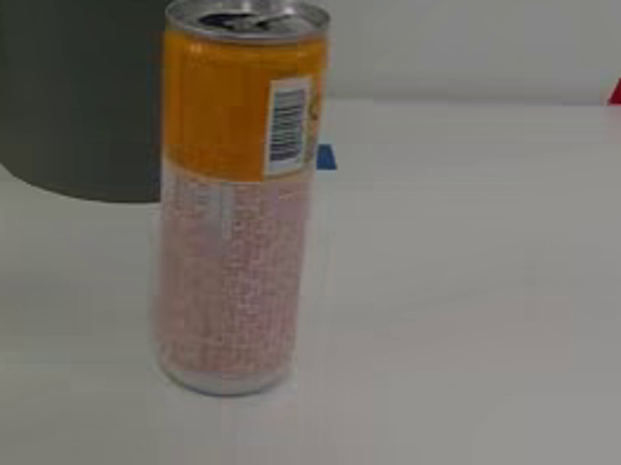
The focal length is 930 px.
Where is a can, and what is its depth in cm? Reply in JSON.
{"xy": [242, 95], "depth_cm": 27.9}
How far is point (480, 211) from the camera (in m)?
0.49
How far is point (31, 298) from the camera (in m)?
0.40
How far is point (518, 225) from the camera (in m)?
0.48
